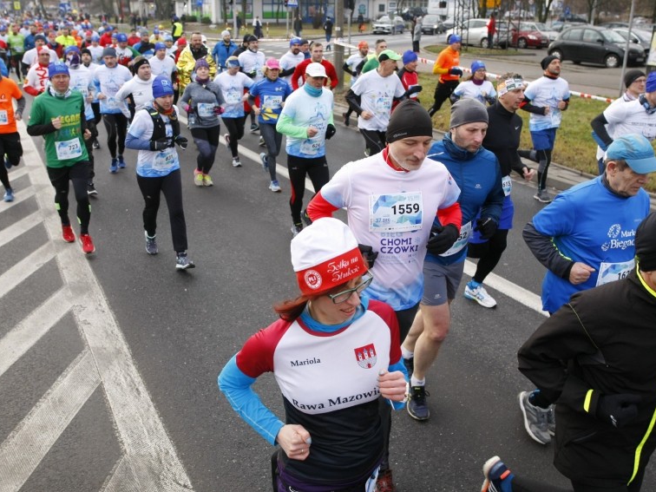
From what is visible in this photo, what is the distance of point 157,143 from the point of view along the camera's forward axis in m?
6.85

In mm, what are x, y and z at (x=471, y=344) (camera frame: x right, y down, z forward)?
(1264, 871, 5474)

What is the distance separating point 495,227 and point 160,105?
4255mm

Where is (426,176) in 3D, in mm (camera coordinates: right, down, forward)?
(591, -417, 3729)

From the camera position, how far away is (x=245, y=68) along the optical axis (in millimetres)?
14622

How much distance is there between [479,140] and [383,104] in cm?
564

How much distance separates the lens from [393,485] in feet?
12.4

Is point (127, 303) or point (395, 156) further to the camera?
point (127, 303)

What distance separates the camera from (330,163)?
11821 millimetres

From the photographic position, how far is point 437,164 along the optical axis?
382 cm

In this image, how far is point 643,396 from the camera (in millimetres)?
2562

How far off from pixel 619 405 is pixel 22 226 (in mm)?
8433

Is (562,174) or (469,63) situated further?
(469,63)

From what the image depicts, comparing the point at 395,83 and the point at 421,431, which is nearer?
the point at 421,431

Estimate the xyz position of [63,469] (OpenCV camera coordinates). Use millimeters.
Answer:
(-1705, 1439, 3987)

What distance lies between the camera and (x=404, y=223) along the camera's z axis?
12.1 ft

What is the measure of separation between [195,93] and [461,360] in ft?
21.6

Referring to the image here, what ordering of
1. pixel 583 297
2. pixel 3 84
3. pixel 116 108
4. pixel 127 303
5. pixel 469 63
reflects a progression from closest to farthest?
pixel 583 297, pixel 127 303, pixel 3 84, pixel 116 108, pixel 469 63

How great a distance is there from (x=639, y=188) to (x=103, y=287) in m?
5.35

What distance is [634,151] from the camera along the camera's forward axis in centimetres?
349

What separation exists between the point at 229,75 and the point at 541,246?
28.4ft

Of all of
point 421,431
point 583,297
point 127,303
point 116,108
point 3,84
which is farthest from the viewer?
point 116,108

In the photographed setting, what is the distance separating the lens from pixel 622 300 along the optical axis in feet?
8.29
